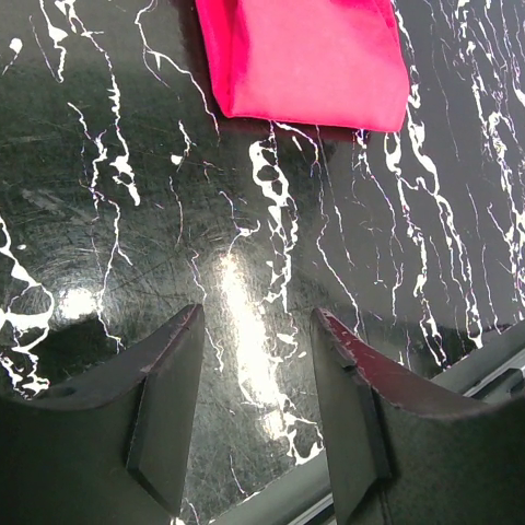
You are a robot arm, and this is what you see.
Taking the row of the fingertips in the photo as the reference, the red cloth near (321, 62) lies above it.
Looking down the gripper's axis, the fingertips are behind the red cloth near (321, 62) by 18.9 cm.
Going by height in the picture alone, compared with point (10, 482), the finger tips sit higher.
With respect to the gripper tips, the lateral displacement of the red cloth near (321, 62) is 3.7 cm right.
